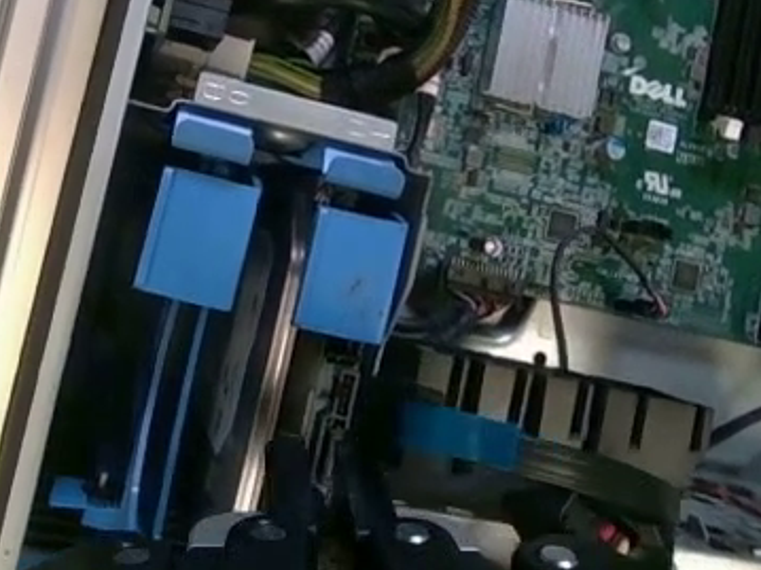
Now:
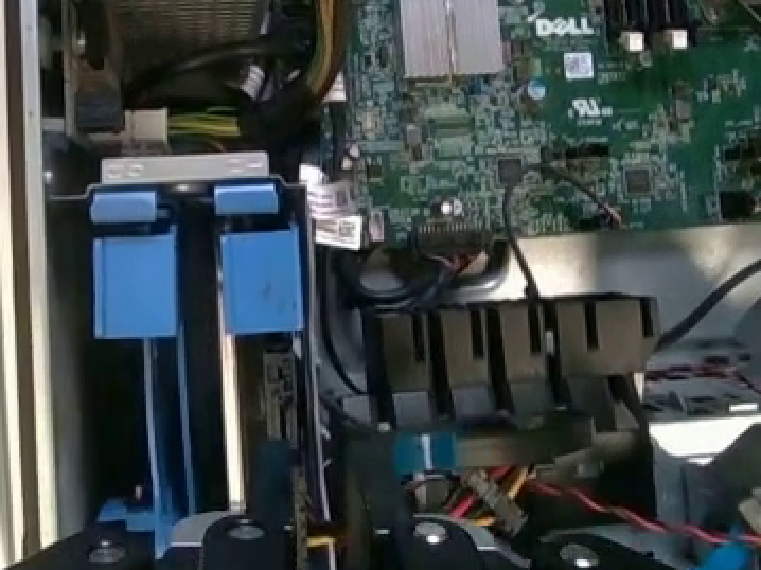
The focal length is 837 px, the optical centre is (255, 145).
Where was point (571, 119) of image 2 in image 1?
[637, 191]
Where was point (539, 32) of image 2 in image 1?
[632, 89]
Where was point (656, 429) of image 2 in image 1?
[678, 554]
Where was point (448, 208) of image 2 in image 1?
[490, 247]
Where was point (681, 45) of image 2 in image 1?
out of view
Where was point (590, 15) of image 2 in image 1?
[687, 88]
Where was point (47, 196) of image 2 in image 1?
[128, 94]
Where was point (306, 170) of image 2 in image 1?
hidden
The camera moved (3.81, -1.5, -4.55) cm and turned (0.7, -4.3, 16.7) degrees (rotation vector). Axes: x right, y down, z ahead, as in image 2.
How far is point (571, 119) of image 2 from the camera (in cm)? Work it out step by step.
Match in image 1: (637, 191)
Lens distortion: small
Corrected for the turn = (637, 191) rotated by (-0.7, 4.3, -16.7) degrees = (713, 78)
Disparity in x = 713 − 571 = 142 px
Pixels from centre = 713 − 255 = 458 px
Depth = (focal length × move right − pixels from centre × move ahead) / disparity = (837 × 3.81 − 458 × (-4.55)) / 142 = (3188.97 − (-2083.9)) / 142 = 5272.87 / 142 = 37.1 cm
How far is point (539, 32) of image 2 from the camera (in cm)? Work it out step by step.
Match in image 1: (632, 89)
Lens distortion: small
Corrected for the turn = (632, 89) rotated by (-0.7, 4.3, -16.7) degrees = (677, -22)
Disparity in x = 677 − 539 = 138 px
Pixels from centre = 677 − 255 = 422 px
Depth = (focal length × move right − pixels from centre × move ahead) / disparity = (837 × 3.81 − 422 × (-4.55)) / 138 = (3188.97 − (-1920.1)) / 138 = 5109.07 / 138 = 37.0 cm
